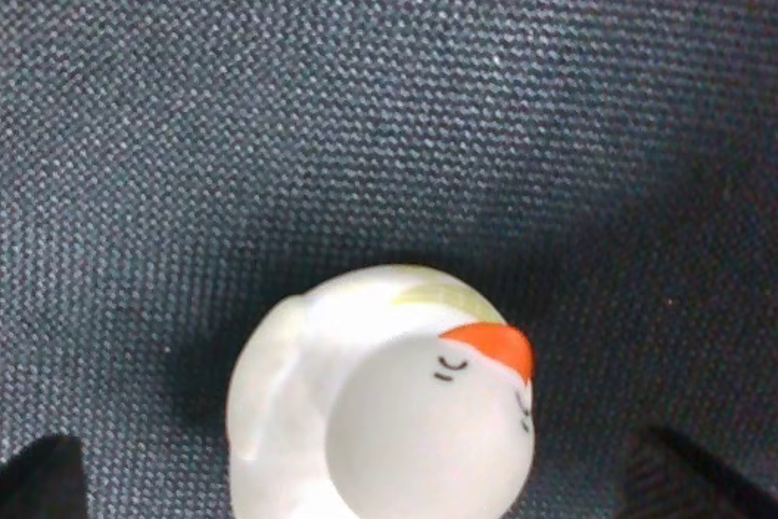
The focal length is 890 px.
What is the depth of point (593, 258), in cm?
14.4
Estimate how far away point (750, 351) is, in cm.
14.9
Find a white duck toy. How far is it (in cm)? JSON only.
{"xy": [382, 429], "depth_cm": 11.4}
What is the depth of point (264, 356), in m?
0.13
